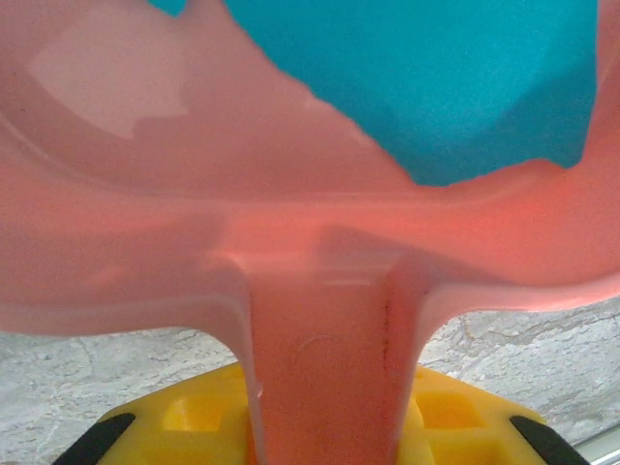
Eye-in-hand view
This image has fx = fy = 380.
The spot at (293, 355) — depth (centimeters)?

6.3 cm

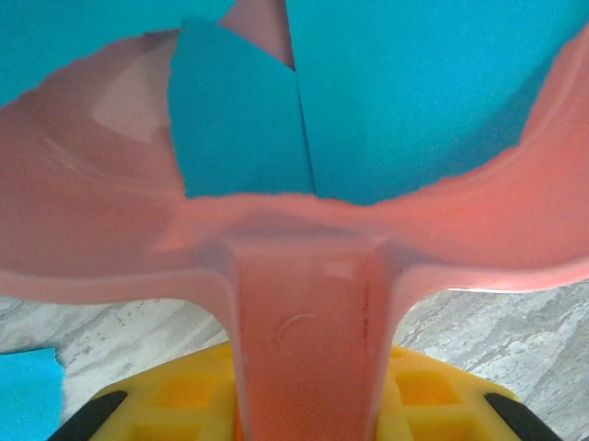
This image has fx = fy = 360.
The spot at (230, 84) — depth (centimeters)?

7.1 cm

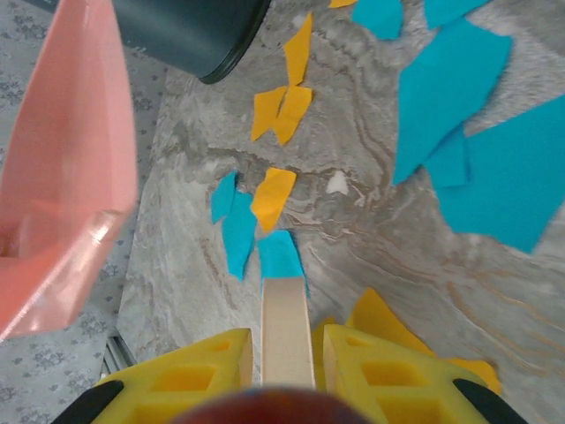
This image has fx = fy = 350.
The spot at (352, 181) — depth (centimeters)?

24.1 cm

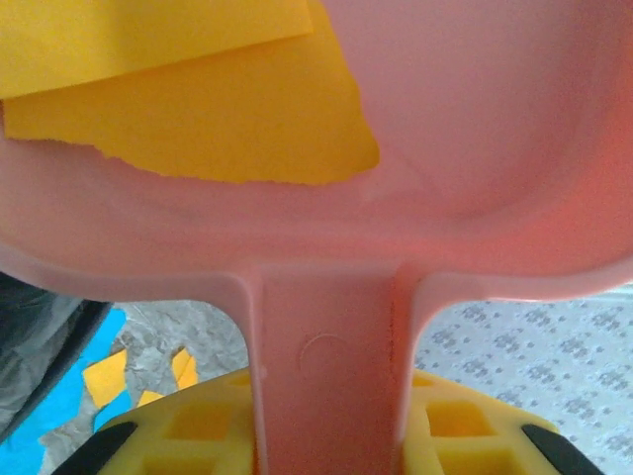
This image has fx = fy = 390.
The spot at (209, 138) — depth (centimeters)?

8.7 cm

